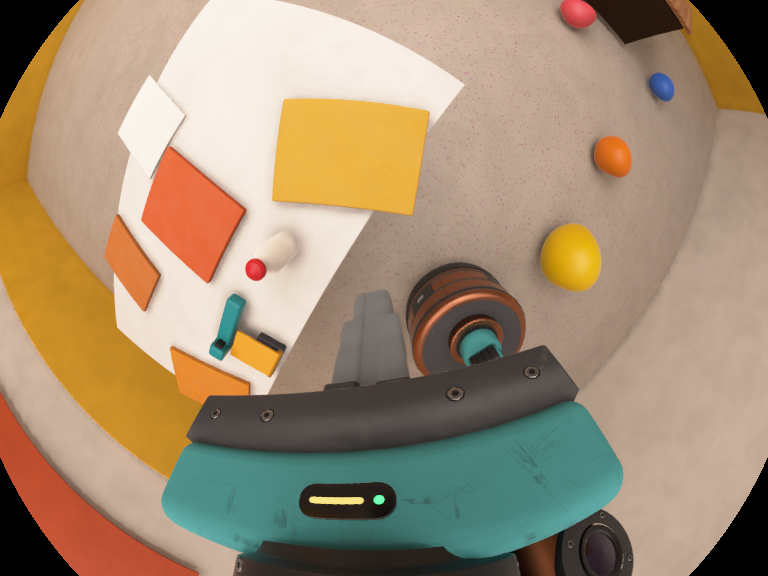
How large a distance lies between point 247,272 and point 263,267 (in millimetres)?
32

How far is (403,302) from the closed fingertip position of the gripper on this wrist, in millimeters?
1381

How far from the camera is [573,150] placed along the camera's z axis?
1.112 metres

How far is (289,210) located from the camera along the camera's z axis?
1.771ft

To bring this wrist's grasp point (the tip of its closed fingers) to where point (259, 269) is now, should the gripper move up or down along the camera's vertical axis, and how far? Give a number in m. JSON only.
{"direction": "up", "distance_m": 0.043}

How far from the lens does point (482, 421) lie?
46 millimetres

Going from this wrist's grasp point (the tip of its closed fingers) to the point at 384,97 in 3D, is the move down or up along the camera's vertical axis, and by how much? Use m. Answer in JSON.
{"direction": "up", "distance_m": 0.422}

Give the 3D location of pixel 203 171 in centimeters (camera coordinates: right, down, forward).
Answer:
(-46.0, -29.7, 48.1)

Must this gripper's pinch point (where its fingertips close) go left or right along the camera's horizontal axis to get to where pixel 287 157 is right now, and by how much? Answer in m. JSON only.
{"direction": "left", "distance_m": 0.203}

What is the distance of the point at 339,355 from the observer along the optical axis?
0.324 ft

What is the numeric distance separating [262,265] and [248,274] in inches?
1.24

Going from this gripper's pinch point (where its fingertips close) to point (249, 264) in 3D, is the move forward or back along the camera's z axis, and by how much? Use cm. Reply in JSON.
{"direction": "forward", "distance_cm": 25.3}

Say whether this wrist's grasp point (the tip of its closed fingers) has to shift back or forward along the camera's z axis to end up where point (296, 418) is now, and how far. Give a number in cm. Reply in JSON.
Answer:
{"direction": "back", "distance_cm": 9.5}

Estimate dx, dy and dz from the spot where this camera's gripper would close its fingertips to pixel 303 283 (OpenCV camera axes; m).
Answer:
(-0.198, -0.022, 0.464)

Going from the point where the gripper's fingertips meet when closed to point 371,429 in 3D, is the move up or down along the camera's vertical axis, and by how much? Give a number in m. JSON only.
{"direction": "down", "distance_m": 0.021}

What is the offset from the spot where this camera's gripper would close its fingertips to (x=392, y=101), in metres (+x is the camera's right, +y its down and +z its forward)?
(0.024, -0.413, 0.291)

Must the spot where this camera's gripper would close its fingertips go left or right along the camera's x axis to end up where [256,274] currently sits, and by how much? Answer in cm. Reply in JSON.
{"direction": "left", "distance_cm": 22.1}

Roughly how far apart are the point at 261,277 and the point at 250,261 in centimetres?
3.6

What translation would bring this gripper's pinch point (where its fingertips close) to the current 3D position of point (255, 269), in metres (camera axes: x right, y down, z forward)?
(-0.221, -0.043, 0.253)

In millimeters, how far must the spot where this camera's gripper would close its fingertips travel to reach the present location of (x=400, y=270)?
1296
